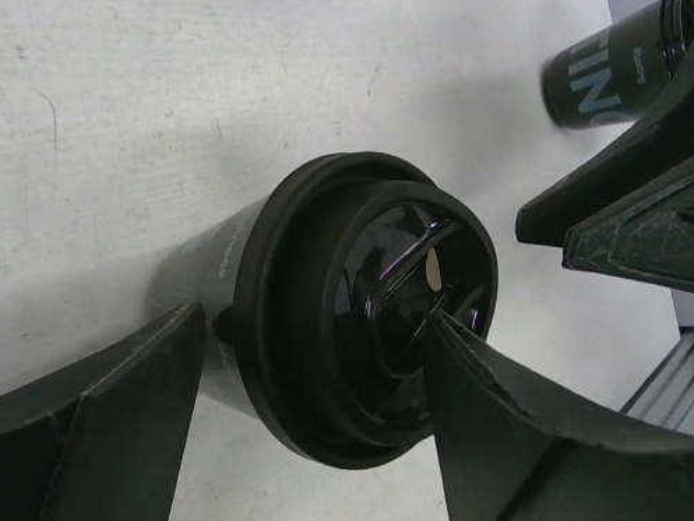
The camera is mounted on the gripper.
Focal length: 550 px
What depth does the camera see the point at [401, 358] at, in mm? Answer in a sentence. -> In camera coordinates, the point at [401, 358] has a depth of 146 mm.
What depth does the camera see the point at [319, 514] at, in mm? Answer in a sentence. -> In camera coordinates, the point at [319, 514] has a depth of 254 mm.
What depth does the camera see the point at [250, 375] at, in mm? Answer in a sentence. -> In camera coordinates, the point at [250, 375] has a depth of 129 mm.
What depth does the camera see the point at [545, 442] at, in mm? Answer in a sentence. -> In camera coordinates, the point at [545, 442] has a depth of 65 mm.
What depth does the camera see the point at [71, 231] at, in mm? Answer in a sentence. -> In camera coordinates, the point at [71, 231] has a depth of 193 mm.
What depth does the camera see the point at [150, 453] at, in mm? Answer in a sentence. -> In camera coordinates, the point at [150, 453] has a depth of 108 mm.
